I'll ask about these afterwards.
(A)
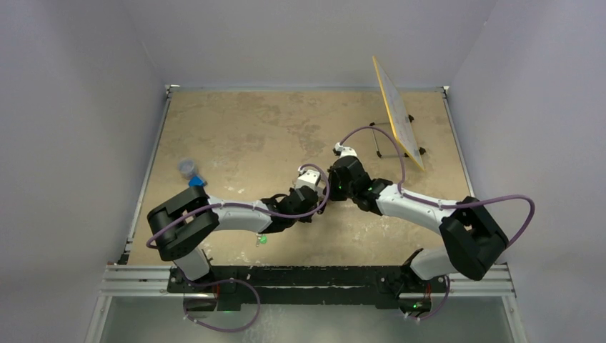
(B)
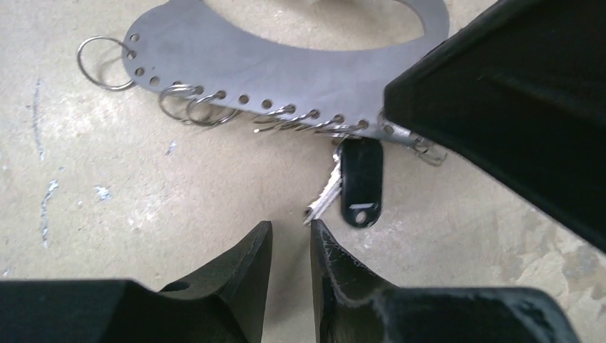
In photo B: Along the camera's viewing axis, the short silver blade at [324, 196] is 15.4 cm out.
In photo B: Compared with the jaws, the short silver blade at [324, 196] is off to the right.
